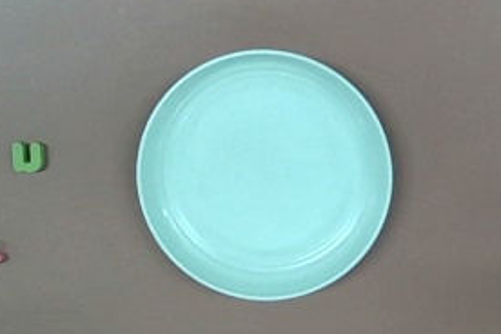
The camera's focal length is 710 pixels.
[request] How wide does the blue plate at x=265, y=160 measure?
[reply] Around 198 millimetres.
